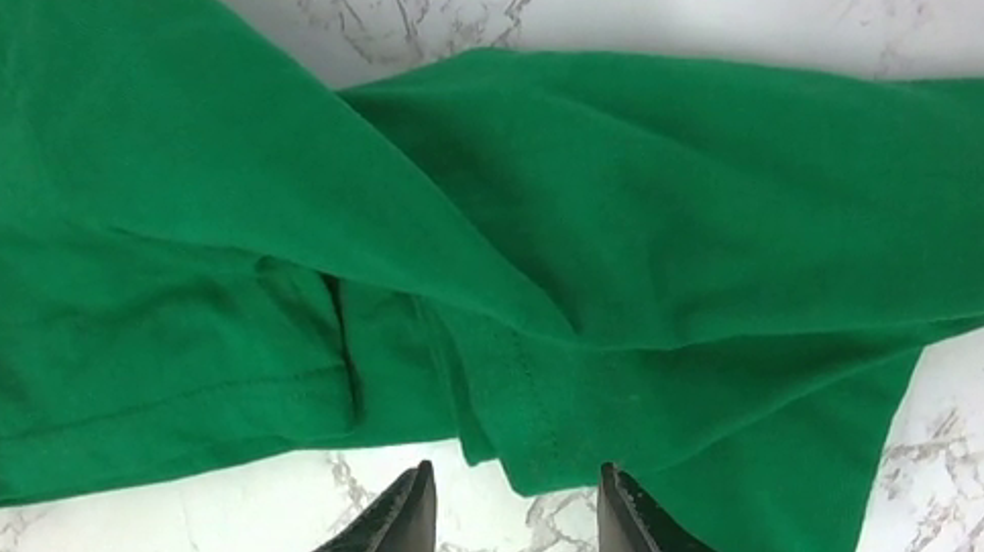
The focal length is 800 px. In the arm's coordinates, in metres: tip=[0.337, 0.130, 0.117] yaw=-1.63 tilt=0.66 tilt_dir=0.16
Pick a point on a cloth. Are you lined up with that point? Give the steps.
Cloth: pixel (168, 259)
Where the gripper would land, going straight down: (558, 397)
Gap right in the picture: about -0.120 m
Gap up in the picture: about 0.036 m
Picture right, in the arm's axes = (cos(yaw), sin(yaw)) = (cos(-1.63), sin(-1.63)) = (-0.059, -0.998)
Picture up, in the arm's axes = (-sin(yaw), cos(yaw)) = (0.998, -0.059)
Move = gap right * picture right + gap up * picture up = -0.120 * (-0.059, -0.998) + 0.036 * (0.998, -0.059) = (0.043, 0.118) m
New position = tip + move = (0.337, 0.130) + (0.043, 0.118) = (0.380, 0.248) m
Distance to move = sqrt(0.043^2 + 0.118^2) = 0.126 m
Lined up (within 0.02 m)? 0.126 >= 0.02, so no
